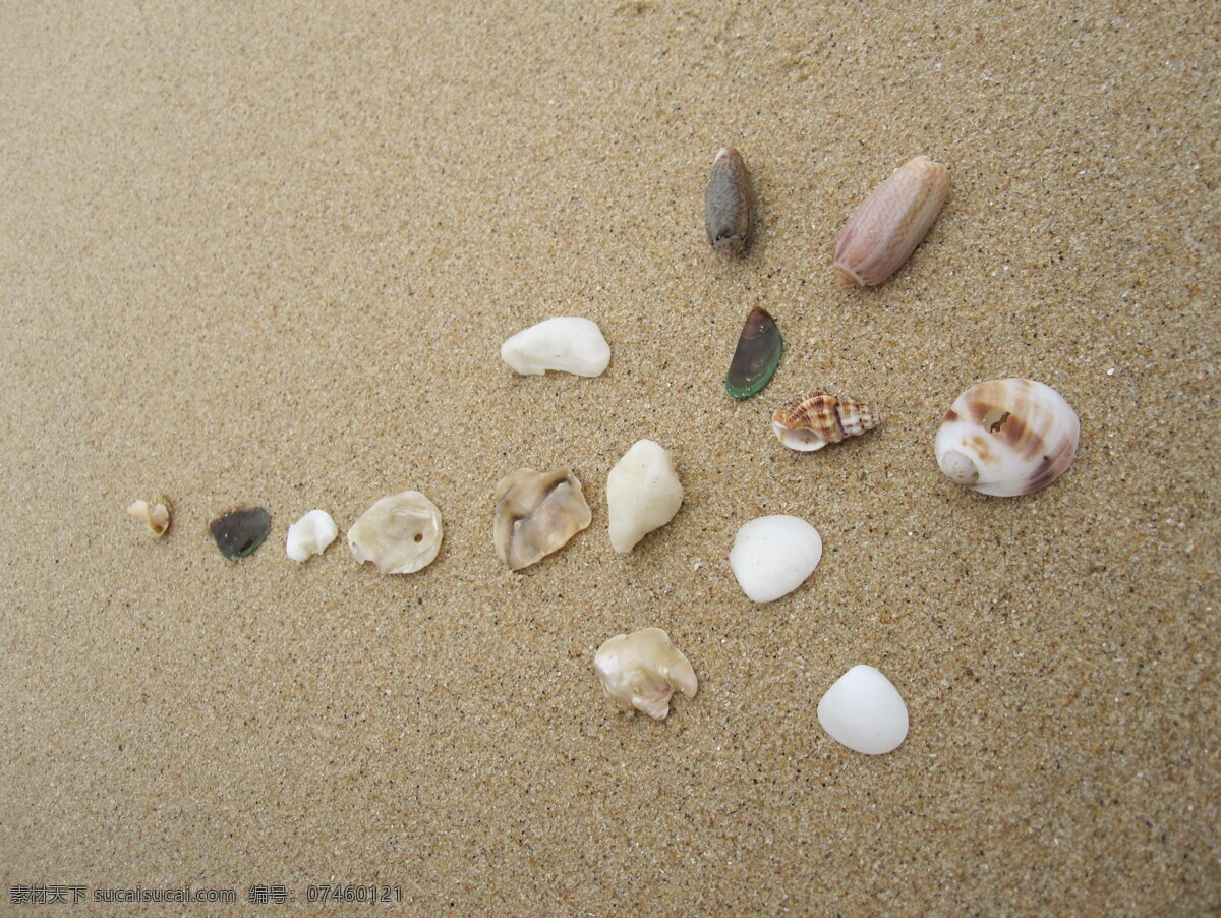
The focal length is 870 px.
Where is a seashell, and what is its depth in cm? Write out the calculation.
Position in the image: (1007, 438)
Opposite edges: (934, 448), (1080, 426)
Size in the image = sqrt((1080 - 934)^2 + (448 - 426)^2) = 148 px
Real size: about 3.1 cm
Distance from the camera = focal length * real size / size in the image = 870 * 3.1 / 148 = 18.2 cm
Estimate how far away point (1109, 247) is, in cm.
19.1
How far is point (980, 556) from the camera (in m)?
0.189
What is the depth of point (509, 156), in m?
0.249
